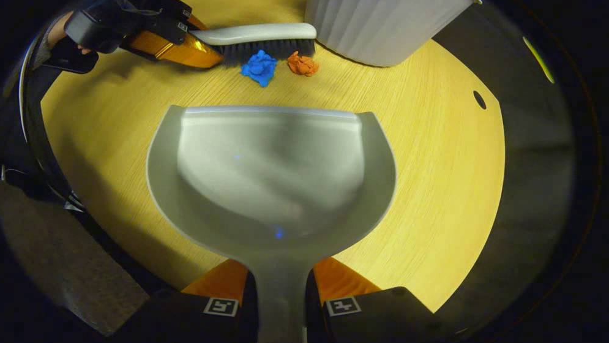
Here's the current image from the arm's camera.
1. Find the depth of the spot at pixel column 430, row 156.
239 millimeters.
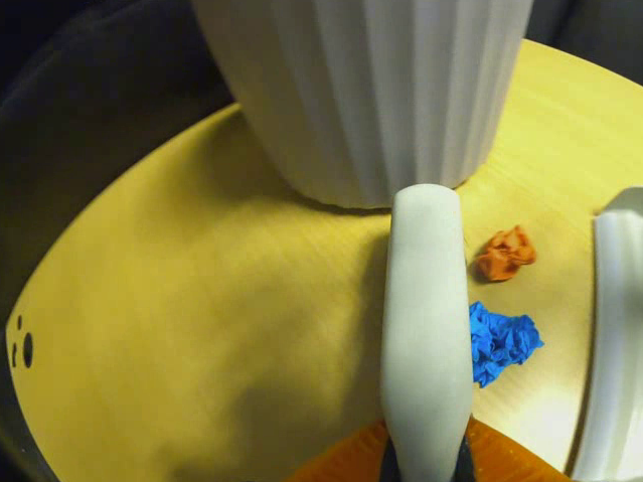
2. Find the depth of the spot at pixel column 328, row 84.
124 millimeters.
